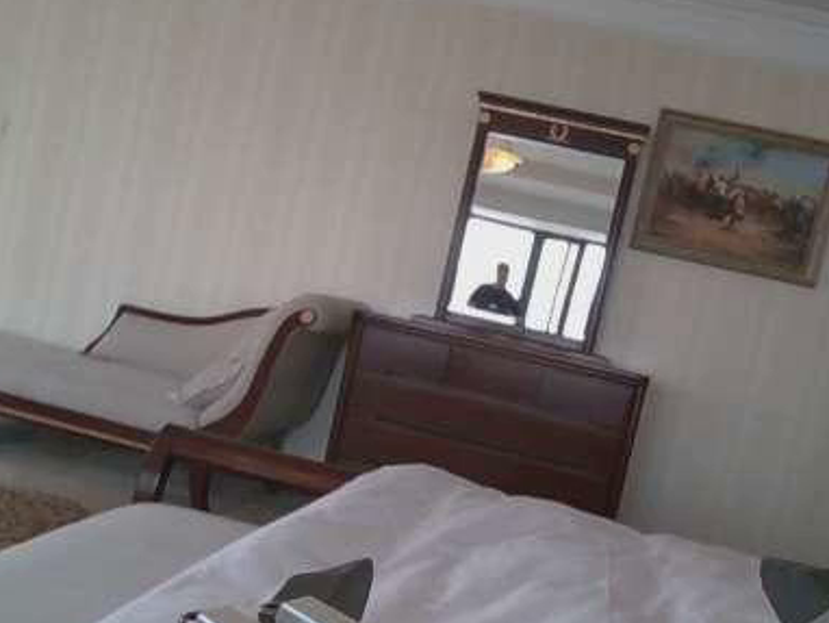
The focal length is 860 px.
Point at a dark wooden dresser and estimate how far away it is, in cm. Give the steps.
Pixel: (521, 417)
Edges: (343, 384), (633, 441)
Size in the image = √((633 - 343)² + (441 - 384)²) = 296 px
Physical size ≈ 112.6 cm
Depth = focal length · physical size / size in the image = 860 · 112.6 / 296 = 327.1 cm
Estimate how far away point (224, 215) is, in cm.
378.5
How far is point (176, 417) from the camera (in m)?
3.109
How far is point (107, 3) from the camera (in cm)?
378.0
